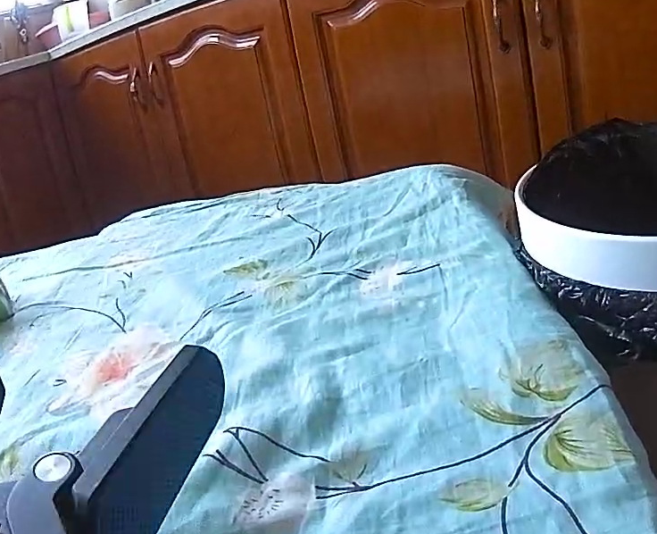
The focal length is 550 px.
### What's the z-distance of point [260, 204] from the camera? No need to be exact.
Maybe 54 centimeters.

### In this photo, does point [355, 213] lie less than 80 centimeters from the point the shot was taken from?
yes

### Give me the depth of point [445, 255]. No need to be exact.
About 34 centimeters from the camera.

